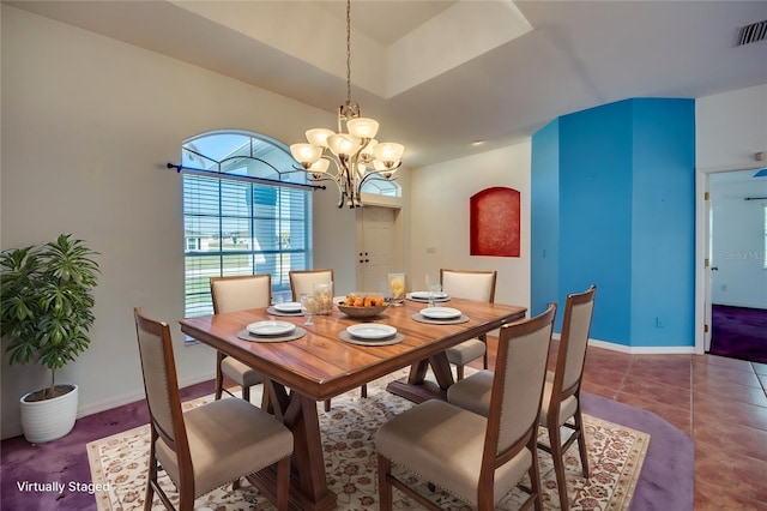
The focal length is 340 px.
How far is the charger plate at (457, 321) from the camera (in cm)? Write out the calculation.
Edges: (411, 318), (469, 320)
Physical size ≈ 32.3 cm
Size in the image = √((469 - 411)² + (320 - 318)²) = 58 px
Depth = focal length × physical size / size in the image = 340 × 32.3 / 58 = 189.3 cm
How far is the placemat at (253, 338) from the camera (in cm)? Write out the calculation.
Edges: (237, 336), (305, 334)
Physical size ≈ 32.7 cm
Size in the image = √((305 - 237)² + (336 - 334)²) = 68 px
Depth = focal length × physical size / size in the image = 340 × 32.7 / 68 = 163.5 cm
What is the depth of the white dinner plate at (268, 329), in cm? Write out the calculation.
Edges: (246, 328), (296, 328)
Physical size ≈ 24.4 cm
Size in the image = 296 - 246 = 50 px
Depth = focal length × physical size / size in the image = 340 × 24.4 / 50 = 165.9 cm
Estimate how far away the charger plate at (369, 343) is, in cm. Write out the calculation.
Edges: (338, 337), (403, 340)
Physical size ≈ 29.5 cm
Size in the image = √((403 - 338)² + (340 - 337)²) = 65 px
Depth = focal length × physical size / size in the image = 340 × 29.5 / 65 = 154.3 cm
